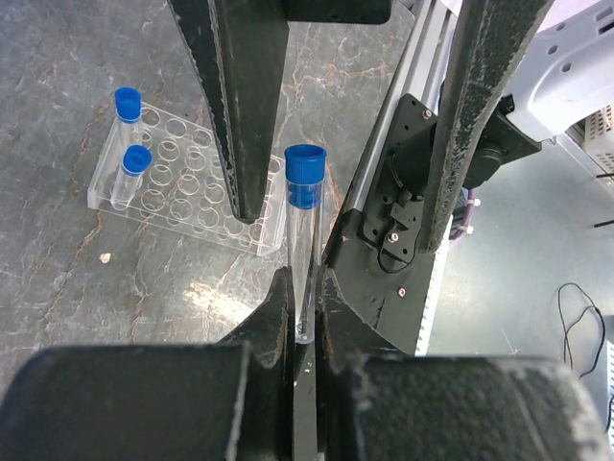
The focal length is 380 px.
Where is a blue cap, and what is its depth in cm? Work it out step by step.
Pixel: (127, 96)
Endpoints: (128, 87), (128, 122)
Apparent size = 122 - 87 = 35 px
Physical size ≈ 1.8 cm
Distance = focal length * physical size / apparent size = 380 * 1.8 / 35 = 19.5 cm
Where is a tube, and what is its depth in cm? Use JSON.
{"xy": [305, 160], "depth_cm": 11.2}
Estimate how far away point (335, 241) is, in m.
0.356
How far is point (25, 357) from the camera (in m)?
0.221
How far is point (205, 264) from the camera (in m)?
0.288
